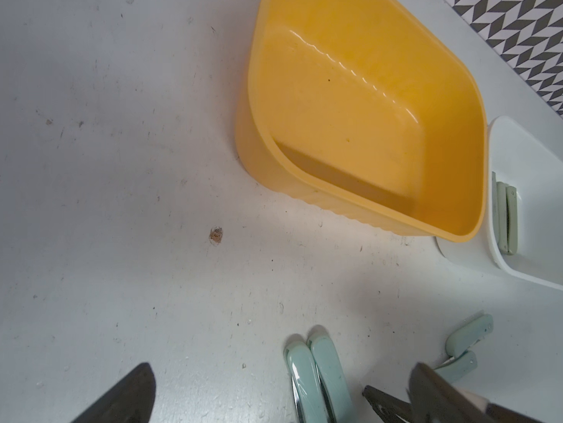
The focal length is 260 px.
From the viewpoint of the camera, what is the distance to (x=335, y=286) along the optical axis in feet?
0.803

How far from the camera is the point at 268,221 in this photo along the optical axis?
219mm

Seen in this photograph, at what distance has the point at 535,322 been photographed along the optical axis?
1.410 feet

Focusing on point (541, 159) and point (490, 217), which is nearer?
point (490, 217)

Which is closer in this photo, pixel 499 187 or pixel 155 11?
pixel 155 11

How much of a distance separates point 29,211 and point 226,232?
0.121m

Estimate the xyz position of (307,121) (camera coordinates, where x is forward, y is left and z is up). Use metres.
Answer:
(0.249, -0.025, 0.079)

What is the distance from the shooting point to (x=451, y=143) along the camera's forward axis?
29.7 cm

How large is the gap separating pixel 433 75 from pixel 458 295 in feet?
0.810

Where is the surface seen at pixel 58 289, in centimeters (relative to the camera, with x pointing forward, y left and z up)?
(14.6, 13.4, -4.4)

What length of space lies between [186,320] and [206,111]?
149 millimetres

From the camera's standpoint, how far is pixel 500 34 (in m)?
0.472

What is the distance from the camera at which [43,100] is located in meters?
0.156

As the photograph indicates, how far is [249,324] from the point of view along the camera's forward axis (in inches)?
7.86

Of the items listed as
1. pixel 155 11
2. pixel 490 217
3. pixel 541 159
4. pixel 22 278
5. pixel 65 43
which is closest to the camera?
pixel 22 278

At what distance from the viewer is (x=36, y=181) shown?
14.8cm

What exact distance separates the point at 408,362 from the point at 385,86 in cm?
28.0

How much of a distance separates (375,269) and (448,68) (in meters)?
0.200

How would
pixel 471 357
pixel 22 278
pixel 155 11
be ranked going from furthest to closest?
1. pixel 471 357
2. pixel 155 11
3. pixel 22 278

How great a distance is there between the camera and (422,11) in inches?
15.09

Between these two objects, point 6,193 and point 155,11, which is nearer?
point 6,193

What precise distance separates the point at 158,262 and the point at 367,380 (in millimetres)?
219

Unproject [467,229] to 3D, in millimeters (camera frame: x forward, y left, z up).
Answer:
(249, -172, -16)
